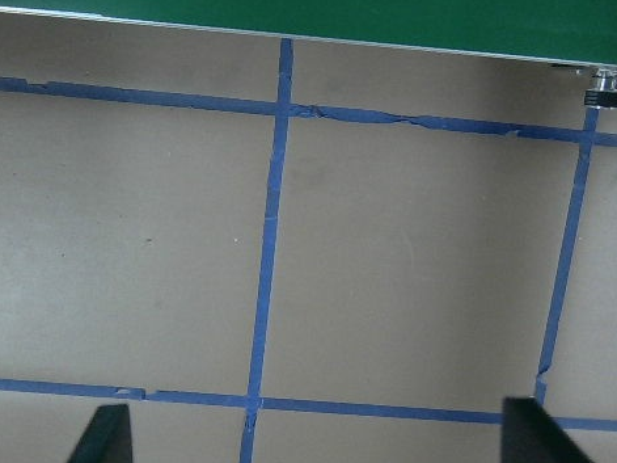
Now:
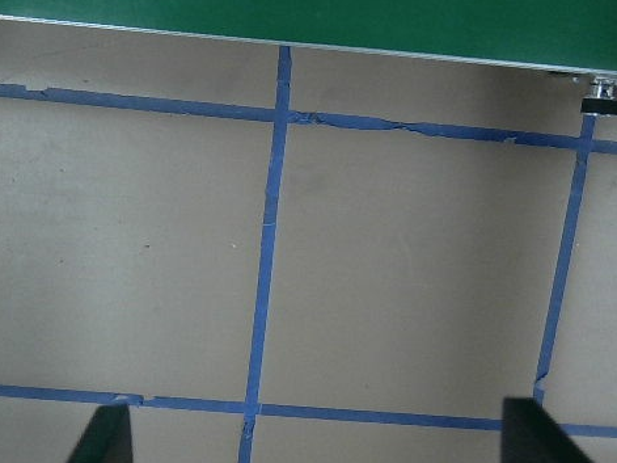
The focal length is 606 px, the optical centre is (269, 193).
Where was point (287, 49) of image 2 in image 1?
[288, 41]
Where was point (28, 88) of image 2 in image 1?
[29, 82]
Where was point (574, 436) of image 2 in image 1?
[575, 434]
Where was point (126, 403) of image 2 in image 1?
[127, 398]
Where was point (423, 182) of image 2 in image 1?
[425, 176]
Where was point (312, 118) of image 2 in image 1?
[314, 112]
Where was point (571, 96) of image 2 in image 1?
[574, 88]
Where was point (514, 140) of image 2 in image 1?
[516, 133]
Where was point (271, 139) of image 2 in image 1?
[273, 133]
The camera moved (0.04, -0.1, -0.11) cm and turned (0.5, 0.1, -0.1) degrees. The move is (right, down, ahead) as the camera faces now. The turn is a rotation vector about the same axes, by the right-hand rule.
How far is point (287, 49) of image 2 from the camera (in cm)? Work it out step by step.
Match in image 1: (288, 41)
Lens distortion: small
Without the rotation = (288, 41) rotated by (-0.5, -0.1, 0.1) degrees = (287, 47)
Parallax in y = 47 - 49 = -2 px, too small to triangulate
Depth ≈ 45.4 cm
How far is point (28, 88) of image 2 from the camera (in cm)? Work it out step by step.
Match in image 1: (29, 82)
Lens distortion: small
Without the rotation = (29, 82) rotated by (-0.5, -0.1, 0.1) degrees = (28, 87)
Parallax in y = 87 - 88 = -1 px, too small to triangulate
Depth ≈ 45.2 cm
